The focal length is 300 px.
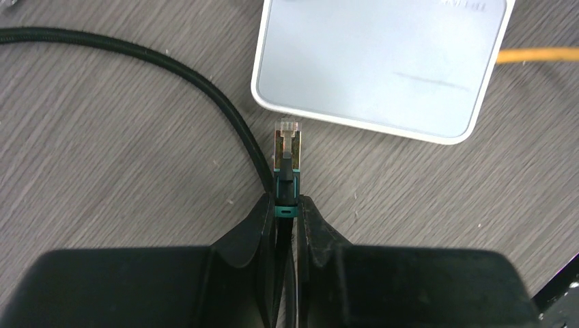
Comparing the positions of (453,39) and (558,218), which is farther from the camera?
(558,218)

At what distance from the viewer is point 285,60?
13.0 centimetres

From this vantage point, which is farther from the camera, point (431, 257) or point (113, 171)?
point (113, 171)

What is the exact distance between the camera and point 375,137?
0.161m

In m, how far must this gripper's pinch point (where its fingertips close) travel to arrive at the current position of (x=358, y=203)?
0.045

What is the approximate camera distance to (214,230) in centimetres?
16.5

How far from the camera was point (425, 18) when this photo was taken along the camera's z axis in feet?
0.404

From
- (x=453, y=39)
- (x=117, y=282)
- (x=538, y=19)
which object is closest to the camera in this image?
(x=117, y=282)

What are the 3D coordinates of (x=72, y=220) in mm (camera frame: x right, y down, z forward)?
(-120, 31, 161)

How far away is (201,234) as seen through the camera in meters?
0.165

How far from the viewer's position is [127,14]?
149mm

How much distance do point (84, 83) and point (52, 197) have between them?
0.211 ft

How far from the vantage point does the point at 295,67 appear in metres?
0.130

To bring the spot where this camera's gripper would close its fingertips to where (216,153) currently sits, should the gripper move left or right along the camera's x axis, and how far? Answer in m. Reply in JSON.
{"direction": "left", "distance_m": 0.036}

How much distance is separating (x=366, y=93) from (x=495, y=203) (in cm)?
10.7

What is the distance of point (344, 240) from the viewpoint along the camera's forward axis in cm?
8.8

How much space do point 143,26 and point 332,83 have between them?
102 mm

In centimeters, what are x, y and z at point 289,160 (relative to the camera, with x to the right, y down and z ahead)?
(0.0, -0.2, 12.8)

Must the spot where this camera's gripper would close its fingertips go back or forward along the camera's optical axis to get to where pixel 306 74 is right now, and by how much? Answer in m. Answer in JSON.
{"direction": "back", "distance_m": 0.019}

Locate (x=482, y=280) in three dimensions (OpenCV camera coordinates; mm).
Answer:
(21, 12, 31)

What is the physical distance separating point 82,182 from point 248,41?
11.7 centimetres

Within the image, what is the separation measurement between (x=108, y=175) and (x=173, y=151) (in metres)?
0.038

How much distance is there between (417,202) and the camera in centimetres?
16.7

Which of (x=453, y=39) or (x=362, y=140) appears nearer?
(x=453, y=39)

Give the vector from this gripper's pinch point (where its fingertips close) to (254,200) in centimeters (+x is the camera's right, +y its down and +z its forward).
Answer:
(-1.6, 0.2, 1.4)

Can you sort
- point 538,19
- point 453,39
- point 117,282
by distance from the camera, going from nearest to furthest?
point 117,282, point 453,39, point 538,19

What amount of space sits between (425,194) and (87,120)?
18.9 centimetres
